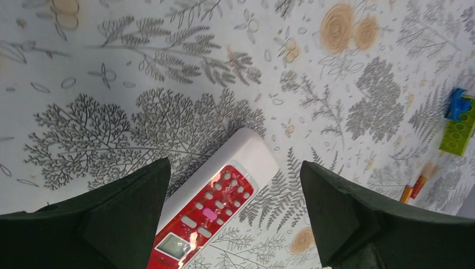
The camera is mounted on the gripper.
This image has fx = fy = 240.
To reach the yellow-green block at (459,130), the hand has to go right.
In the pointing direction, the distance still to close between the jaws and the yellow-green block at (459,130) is 17.6 cm.
